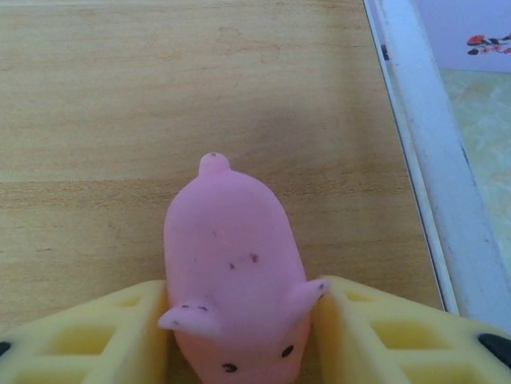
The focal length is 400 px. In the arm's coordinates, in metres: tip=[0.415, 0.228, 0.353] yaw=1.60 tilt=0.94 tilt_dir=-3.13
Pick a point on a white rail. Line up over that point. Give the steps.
White rail: at (411, 110)
Going straight down, the gripper lands at: (243, 296)
Error right in the image ≈ 0.043 m
Error up in the image ≈ 0.041 m
Image right, in the arm's axes = (cos(yaw), sin(yaw)) = (cos(1.60), sin(1.60)) = (-0.029, 1.000)
Image up, in the arm's axes = (-sin(yaw), cos(yaw)) = (-1.000, -0.029)
Move = error right × image right + error up × image up = 0.043 × (-0.029, 1.000) + 0.041 × (-1.000, -0.029) = (-0.042, 0.042) m
New position = tip + move = (0.415, 0.228) + (-0.042, 0.042) = (0.373, 0.270) m
Distance to move = √((-0.042)² + 0.042²) = 0.059 m
Lined up to begin with (within 0.02 m)? 0.059 ≥ 0.02, so no
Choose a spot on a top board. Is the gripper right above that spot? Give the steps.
Top board: at (113, 50)
Going straight down, the gripper lands at: (243, 296)
Error right in the image ≈ -0.042 m
Error up in the image ≈ 0.079 m
Image right, in the arm's axes = (cos(yaw), sin(yaw)) = (cos(1.60), sin(1.60)) = (-0.029, 1.000)
Image up, in the arm's axes = (-sin(yaw), cos(yaw)) = (-1.000, -0.029)
Move = error right × image right + error up × image up = -0.042 × (-0.029, 1.000) + 0.079 × (-1.000, -0.029) = (-0.078, -0.044) m
New position = tip + move = (0.415, 0.228) + (-0.078, -0.044) = (0.337, 0.184) m
Distance to move = √((-0.078)² + (-0.044)²) = 0.090 m
Lined up (within 0.02 m)? 0.090 ≥ 0.02, so no
